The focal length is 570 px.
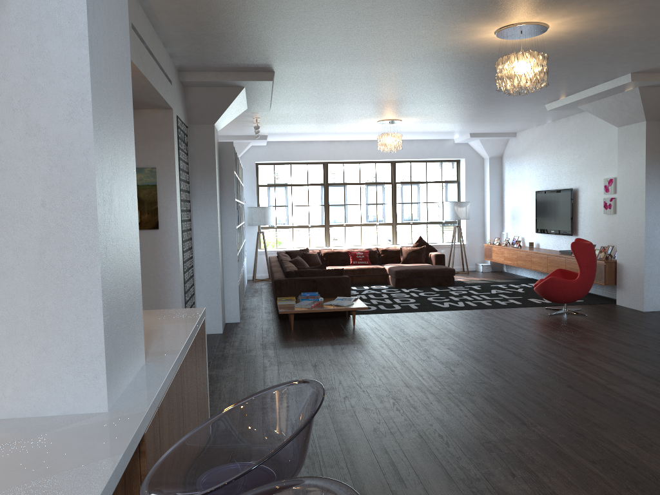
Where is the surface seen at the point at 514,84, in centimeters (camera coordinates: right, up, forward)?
(159, 140, 492)

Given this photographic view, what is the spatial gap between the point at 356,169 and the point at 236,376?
8521 millimetres

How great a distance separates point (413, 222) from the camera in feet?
43.4

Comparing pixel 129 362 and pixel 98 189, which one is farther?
pixel 129 362

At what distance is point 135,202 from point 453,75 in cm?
511

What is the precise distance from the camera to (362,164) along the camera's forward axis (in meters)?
13.0

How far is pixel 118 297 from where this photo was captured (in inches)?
78.9

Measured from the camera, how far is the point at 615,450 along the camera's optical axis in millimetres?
3431

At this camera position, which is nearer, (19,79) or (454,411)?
(19,79)

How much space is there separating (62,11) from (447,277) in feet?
31.0

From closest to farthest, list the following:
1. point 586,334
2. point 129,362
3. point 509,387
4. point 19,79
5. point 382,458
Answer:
point 19,79 < point 129,362 < point 382,458 < point 509,387 < point 586,334

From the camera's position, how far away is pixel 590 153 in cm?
933

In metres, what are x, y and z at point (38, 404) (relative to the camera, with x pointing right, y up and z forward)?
(-0.92, -0.49, 1.80)

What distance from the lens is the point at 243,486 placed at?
1.28 meters

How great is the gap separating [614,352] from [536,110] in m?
4.86

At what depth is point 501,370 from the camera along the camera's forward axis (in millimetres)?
5153

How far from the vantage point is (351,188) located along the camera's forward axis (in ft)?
42.7

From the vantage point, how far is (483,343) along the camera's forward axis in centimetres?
615

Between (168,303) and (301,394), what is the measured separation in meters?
4.33

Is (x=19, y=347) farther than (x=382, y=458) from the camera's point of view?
No

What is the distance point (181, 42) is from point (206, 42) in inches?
8.6

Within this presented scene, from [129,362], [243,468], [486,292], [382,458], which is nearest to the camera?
[243,468]

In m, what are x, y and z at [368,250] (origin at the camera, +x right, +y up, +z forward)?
(0.81, -0.06, 11.84)
